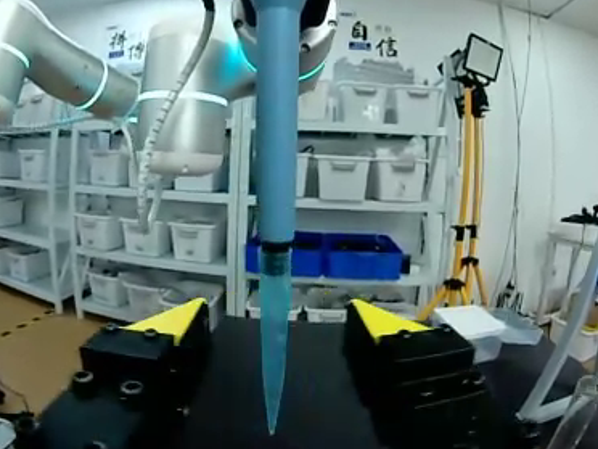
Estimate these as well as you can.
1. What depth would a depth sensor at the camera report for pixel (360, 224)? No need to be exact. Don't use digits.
Two hundred thirty-five centimetres.
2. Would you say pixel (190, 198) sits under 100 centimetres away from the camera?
No.
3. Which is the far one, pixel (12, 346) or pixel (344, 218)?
Pixel (344, 218).
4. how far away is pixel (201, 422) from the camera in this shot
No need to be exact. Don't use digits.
Thirty-seven centimetres.
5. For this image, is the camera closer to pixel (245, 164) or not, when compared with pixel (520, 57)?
Yes.
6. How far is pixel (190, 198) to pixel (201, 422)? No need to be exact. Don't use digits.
One hundred sixty-two centimetres.
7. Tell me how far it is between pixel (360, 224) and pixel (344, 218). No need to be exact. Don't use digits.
Twelve centimetres.
